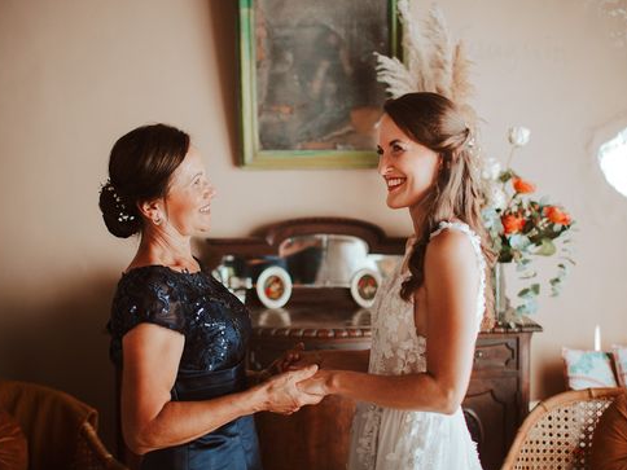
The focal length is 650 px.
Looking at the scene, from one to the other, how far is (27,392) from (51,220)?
967 mm

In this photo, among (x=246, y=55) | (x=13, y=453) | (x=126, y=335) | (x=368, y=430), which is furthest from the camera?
(x=246, y=55)

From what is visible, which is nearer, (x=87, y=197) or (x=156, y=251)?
(x=156, y=251)

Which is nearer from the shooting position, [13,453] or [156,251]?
[156,251]

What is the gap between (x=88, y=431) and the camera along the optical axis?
2.51 meters

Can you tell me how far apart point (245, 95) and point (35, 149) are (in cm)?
109

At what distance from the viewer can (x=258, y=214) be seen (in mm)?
3253

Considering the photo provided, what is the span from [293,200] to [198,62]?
82 cm

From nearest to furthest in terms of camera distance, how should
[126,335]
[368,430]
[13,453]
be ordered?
[126,335]
[368,430]
[13,453]

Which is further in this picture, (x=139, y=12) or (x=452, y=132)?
(x=139, y=12)

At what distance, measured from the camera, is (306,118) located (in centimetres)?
315

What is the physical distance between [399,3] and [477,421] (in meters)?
1.88

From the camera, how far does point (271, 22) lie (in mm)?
3095

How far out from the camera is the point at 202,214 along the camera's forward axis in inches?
67.5

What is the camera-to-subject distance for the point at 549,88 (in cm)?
316

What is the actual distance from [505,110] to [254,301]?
1.54 m

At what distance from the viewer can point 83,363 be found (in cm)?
335

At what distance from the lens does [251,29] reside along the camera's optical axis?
3071 millimetres

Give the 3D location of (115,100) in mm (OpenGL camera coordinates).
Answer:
(-977, 666, -3203)

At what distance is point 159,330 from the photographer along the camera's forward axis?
148 cm

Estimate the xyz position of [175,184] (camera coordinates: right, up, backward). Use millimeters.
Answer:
(-348, 128, -1645)

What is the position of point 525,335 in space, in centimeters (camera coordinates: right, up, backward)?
(88, -42, -275)

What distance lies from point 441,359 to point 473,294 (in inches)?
6.6
